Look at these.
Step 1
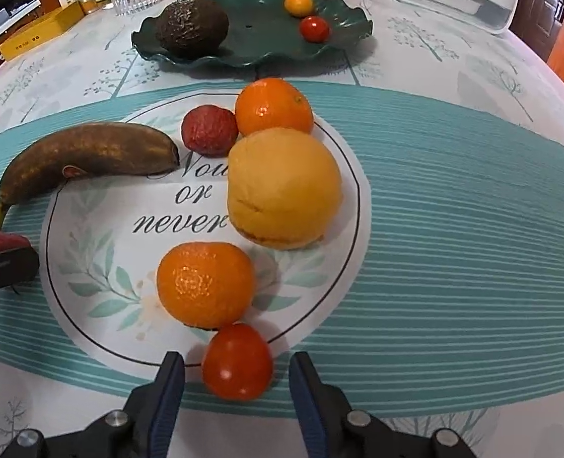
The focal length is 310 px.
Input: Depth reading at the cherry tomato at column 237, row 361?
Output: Approximately 10.2 centimetres
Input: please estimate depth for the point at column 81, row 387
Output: Approximately 11.1 centimetres
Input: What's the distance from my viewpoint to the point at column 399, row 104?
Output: Approximately 21.7 centimetres
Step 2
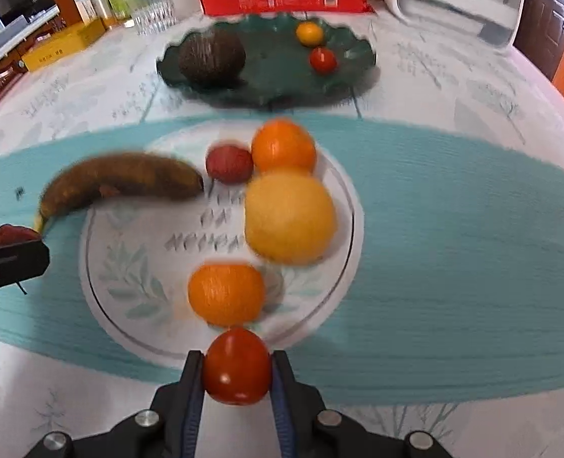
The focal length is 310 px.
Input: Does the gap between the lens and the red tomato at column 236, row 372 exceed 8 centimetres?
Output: Yep
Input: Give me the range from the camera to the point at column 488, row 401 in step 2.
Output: Approximately 13.5 centimetres
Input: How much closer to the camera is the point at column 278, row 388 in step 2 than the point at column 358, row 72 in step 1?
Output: 14.9 centimetres
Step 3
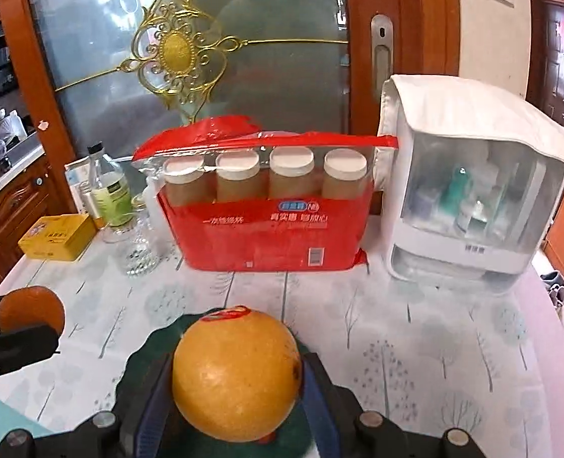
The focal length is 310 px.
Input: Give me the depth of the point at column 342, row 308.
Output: Approximately 42.1 centimetres
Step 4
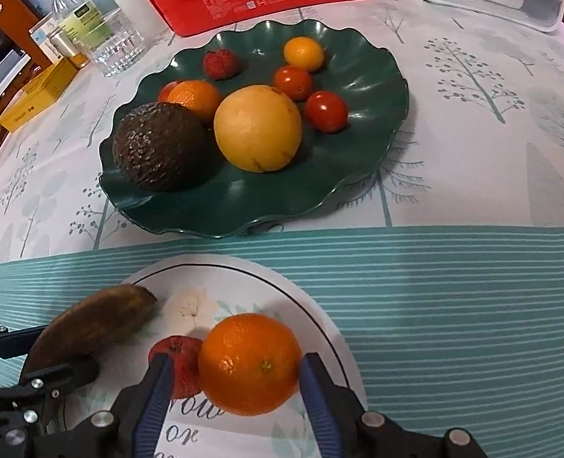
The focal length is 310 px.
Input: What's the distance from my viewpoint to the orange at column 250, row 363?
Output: Approximately 10.9 centimetres
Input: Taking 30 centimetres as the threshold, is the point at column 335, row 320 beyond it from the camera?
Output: Nope
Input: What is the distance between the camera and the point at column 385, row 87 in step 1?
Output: Approximately 22.9 centimetres
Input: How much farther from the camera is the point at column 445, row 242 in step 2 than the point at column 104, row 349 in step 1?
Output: 7.2 centimetres
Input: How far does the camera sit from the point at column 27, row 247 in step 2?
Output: Approximately 11.0 centimetres
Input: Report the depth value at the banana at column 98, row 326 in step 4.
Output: Approximately 14.6 centimetres
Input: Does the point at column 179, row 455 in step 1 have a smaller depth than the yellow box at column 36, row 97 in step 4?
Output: Yep
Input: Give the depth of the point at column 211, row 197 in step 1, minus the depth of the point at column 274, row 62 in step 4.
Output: -8.7 centimetres
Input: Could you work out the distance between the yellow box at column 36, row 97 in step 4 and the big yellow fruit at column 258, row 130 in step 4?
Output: Approximately 51.7 centimetres
